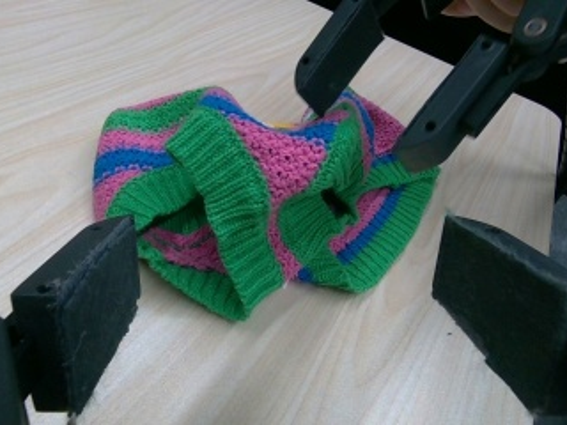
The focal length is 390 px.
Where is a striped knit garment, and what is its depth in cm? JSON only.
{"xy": [264, 206], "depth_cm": 13.4}
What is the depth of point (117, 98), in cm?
25.3
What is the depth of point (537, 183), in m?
0.289
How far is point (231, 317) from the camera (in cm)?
16.0
